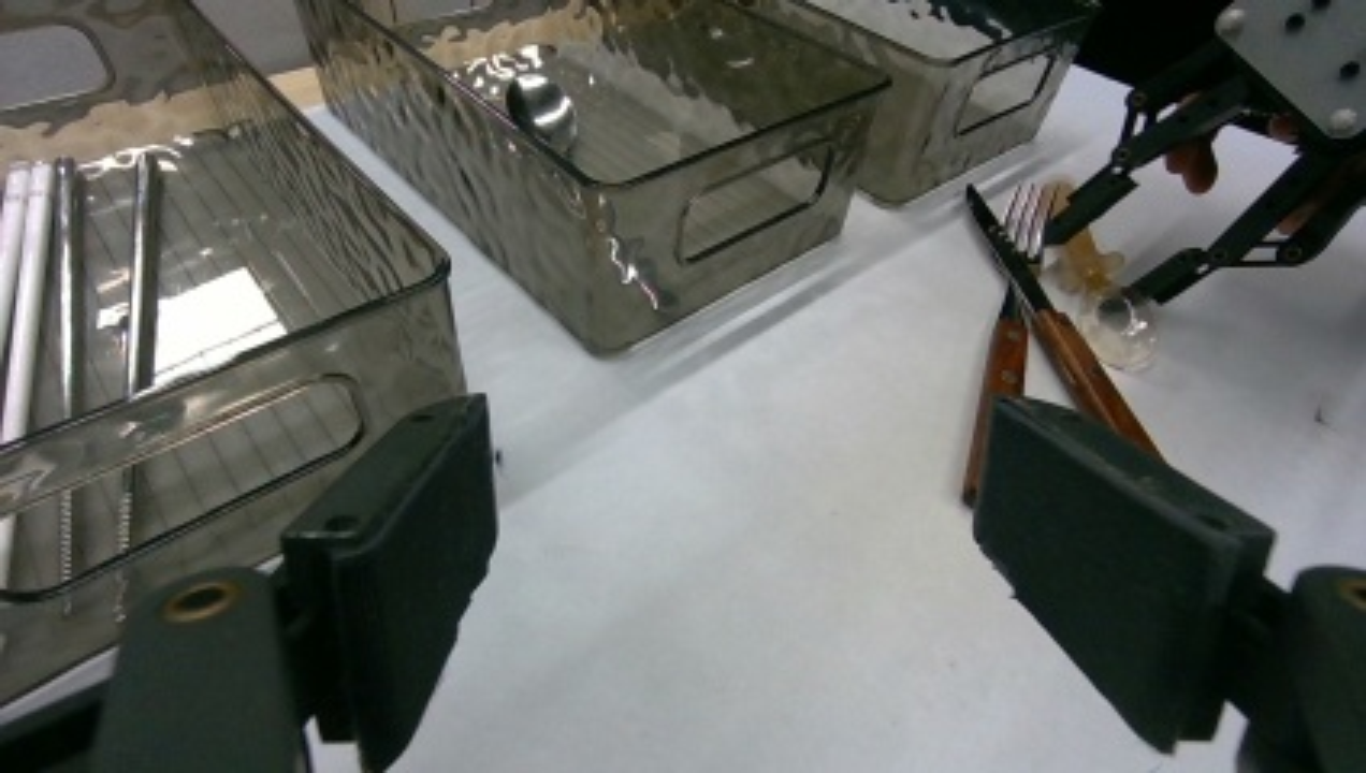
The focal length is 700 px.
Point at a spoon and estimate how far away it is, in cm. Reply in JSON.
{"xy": [542, 114], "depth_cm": 35.5}
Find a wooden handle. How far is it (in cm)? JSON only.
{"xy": [1096, 397], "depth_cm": 26.4}
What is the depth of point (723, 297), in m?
0.30
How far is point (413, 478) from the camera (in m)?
0.07
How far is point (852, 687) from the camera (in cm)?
19.3
